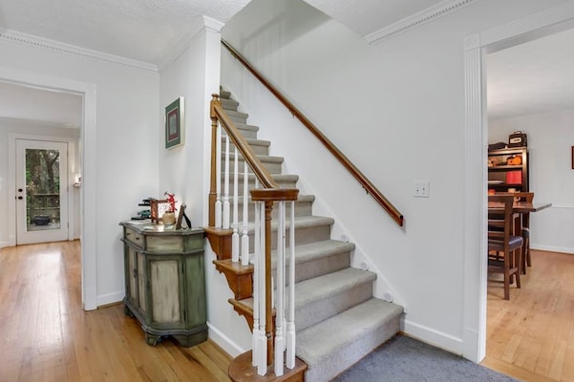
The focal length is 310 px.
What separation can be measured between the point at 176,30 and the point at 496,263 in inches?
150

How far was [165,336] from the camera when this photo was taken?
2295 millimetres

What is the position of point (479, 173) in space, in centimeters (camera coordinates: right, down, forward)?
(117, -11, 191)

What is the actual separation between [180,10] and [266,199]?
1.65 meters

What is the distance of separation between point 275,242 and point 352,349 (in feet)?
2.88

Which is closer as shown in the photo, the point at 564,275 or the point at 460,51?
the point at 460,51

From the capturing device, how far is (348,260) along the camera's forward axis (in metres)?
2.61

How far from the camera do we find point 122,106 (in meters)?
3.04

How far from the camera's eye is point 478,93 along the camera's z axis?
6.28 ft

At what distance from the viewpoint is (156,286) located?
2272 millimetres

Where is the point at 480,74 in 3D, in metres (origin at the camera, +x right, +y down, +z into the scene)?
(1.18, -0.71, 1.92)

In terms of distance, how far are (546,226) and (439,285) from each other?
492cm

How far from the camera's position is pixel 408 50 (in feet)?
7.45

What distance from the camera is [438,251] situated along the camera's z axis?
6.94ft

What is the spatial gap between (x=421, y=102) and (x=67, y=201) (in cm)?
709

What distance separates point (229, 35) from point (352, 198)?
2.94 metres

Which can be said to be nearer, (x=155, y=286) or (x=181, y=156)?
(x=155, y=286)

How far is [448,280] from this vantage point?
2.07 metres

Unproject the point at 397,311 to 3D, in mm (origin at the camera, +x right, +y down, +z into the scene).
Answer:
(780, 852, 2219)

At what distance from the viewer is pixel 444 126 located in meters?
2.07

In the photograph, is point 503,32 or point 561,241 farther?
point 561,241

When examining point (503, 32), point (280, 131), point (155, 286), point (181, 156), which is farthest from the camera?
point (280, 131)

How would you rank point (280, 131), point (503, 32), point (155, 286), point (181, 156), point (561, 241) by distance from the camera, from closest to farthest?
point (503, 32) < point (155, 286) < point (181, 156) < point (280, 131) < point (561, 241)
